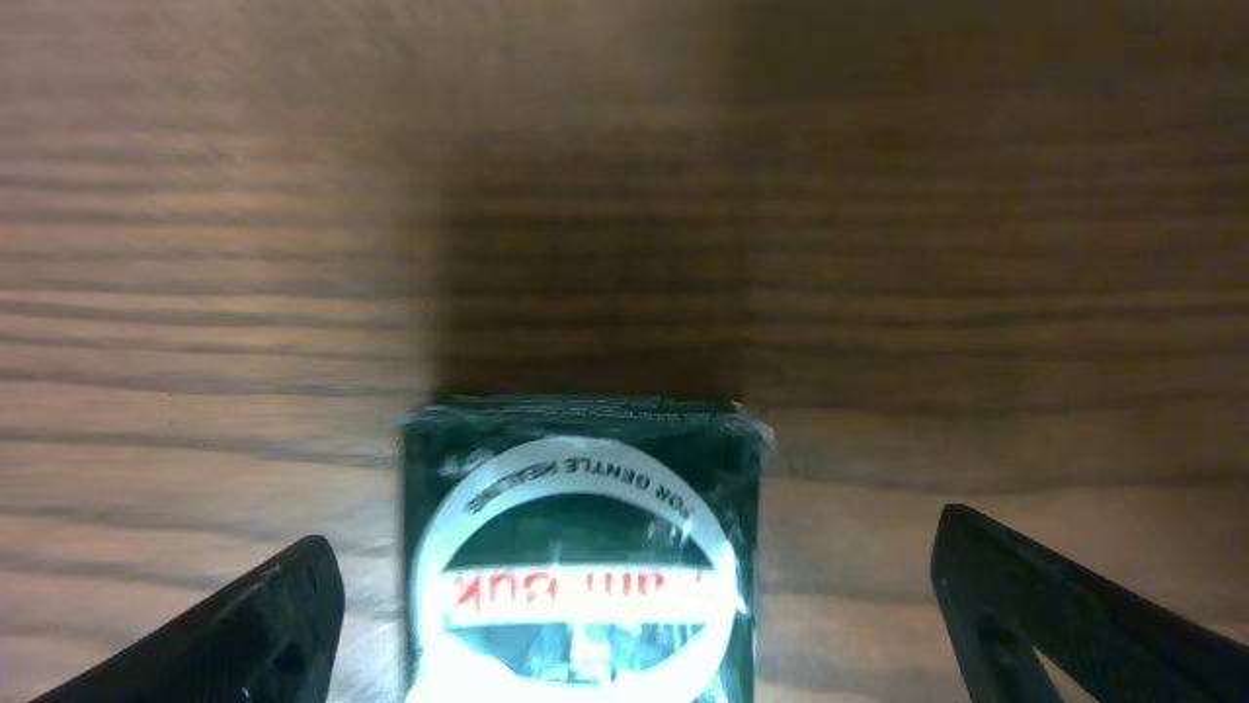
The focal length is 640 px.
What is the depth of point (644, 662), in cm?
9.5
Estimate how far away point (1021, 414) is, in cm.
13.1
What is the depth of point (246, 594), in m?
0.07
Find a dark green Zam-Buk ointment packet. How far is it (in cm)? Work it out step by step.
Pixel: (582, 496)
Opposite edges: (404, 549), (754, 549)
Apparent size = 754 − 404 = 350 px
Physical size ≈ 5.4 cm
Depth = focal length × physical size ÷ apparent size = 640 × 5.4 ÷ 350 = 9.9 cm
